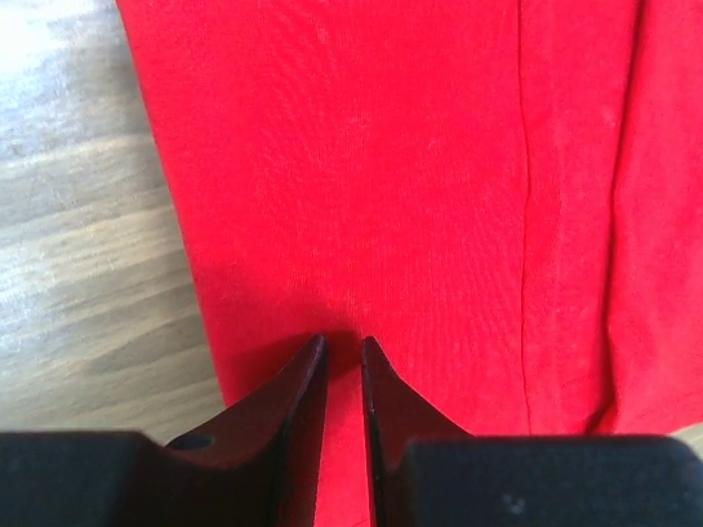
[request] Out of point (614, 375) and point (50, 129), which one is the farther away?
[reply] Point (614, 375)
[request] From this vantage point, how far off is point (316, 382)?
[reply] 0.118 m
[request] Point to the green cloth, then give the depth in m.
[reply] I can't spot any green cloth.
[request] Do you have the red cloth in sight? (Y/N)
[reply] Y
